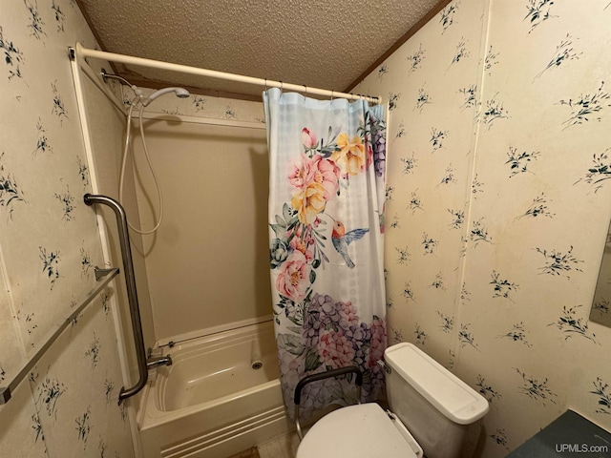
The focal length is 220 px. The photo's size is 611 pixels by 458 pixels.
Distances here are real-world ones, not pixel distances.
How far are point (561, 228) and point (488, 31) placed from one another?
69 cm

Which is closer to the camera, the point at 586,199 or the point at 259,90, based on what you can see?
the point at 586,199

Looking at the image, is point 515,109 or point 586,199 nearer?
point 586,199

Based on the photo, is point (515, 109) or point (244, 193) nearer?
point (515, 109)

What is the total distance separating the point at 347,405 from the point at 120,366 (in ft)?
3.86

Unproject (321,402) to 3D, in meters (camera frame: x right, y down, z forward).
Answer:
(0.09, 0.96, 1.23)

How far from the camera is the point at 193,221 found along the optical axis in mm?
1638

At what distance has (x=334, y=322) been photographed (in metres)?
1.21

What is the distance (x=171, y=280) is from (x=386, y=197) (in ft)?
5.19

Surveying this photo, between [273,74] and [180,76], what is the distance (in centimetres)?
55

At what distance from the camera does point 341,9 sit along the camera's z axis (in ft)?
2.85

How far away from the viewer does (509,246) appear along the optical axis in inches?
29.0

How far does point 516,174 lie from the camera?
2.32 ft

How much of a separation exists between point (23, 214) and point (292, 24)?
1114 mm

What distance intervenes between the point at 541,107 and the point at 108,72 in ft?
5.95

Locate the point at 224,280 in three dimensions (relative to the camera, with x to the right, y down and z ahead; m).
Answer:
(-0.65, 0.41, 1.78)

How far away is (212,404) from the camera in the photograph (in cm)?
112

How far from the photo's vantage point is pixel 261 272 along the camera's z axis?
6.15 ft

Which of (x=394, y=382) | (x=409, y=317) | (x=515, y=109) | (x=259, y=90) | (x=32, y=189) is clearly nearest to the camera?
(x=32, y=189)

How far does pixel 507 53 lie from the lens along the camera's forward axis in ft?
2.33

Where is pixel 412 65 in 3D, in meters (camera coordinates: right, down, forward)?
(0.50, -0.76, 1.03)

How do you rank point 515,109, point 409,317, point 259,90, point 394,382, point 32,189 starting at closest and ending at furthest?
point 32,189 < point 515,109 < point 394,382 < point 409,317 < point 259,90

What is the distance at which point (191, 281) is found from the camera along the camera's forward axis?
168cm
